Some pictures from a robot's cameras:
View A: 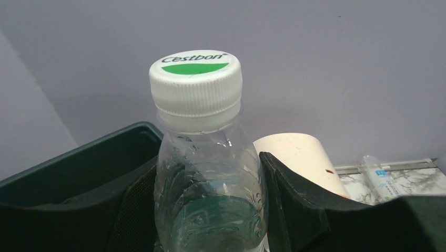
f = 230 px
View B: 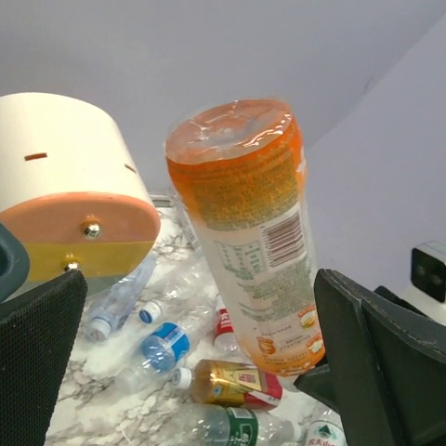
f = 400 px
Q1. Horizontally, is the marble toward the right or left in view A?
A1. right

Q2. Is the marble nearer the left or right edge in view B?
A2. left

